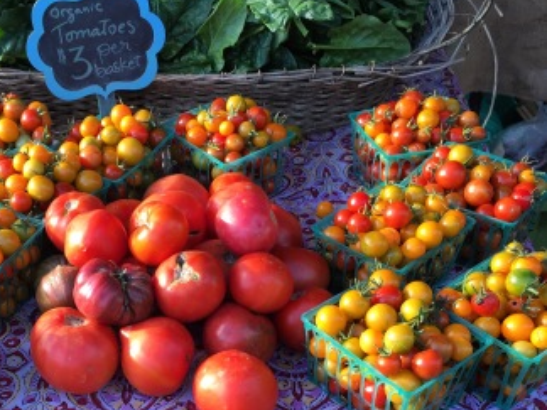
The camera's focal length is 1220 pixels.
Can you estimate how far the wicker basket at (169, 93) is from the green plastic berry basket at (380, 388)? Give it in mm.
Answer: Roughly 536 mm
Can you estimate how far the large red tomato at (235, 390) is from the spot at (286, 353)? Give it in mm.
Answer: Roughly 115 mm
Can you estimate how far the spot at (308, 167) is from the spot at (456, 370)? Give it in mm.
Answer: Roughly 434 mm
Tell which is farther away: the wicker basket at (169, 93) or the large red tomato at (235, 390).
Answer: The wicker basket
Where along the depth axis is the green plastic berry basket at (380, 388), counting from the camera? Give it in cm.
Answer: Roughly 97.9 cm
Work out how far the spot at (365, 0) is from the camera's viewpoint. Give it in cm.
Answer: Roughly 151.9 cm
